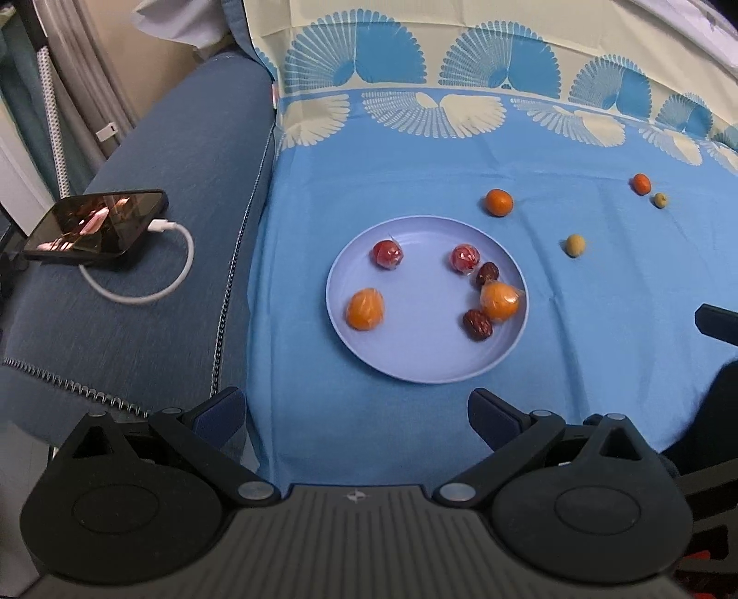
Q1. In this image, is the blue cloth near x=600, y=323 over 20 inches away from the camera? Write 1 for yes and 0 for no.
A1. 0

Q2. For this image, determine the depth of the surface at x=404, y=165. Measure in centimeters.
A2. Roughly 48.3 centimeters

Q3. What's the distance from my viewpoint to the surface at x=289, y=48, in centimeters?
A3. Roughly 48.1 centimeters

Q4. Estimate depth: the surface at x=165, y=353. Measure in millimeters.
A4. Roughly 220 millimeters

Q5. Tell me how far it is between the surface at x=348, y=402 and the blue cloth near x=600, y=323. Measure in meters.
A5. Roughly 0.282 meters

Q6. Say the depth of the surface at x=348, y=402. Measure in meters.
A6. Roughly 0.297 meters

